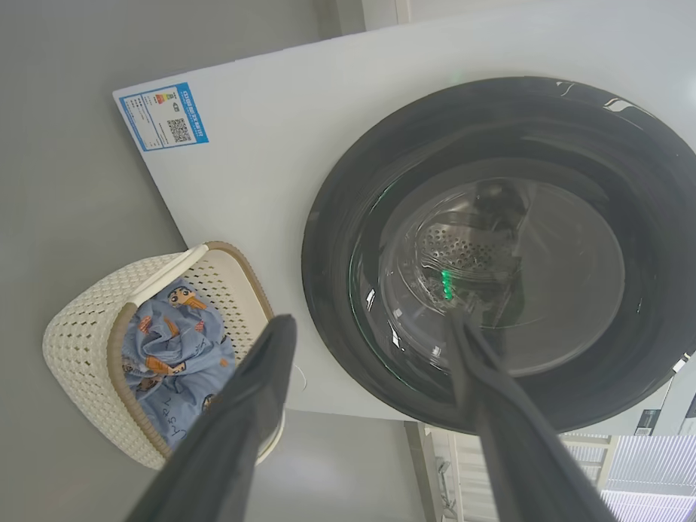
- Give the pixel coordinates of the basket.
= 79,324
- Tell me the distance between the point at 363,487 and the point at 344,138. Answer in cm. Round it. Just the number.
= 133
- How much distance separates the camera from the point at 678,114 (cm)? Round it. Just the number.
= 33
